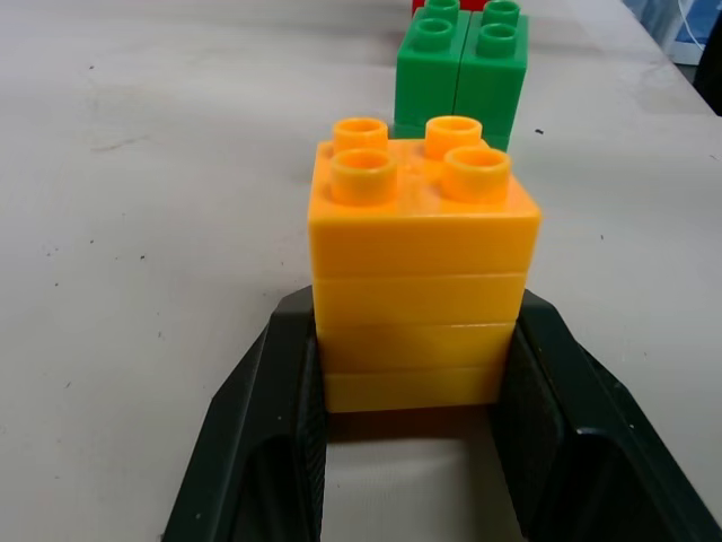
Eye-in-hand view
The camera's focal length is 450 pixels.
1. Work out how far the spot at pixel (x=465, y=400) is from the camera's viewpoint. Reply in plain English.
That's 0.081 metres.
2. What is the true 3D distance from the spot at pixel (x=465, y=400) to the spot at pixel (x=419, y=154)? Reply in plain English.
~0.046 metres
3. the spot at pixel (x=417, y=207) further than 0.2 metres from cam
no
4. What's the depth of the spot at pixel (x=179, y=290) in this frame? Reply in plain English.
It's 0.102 metres away.
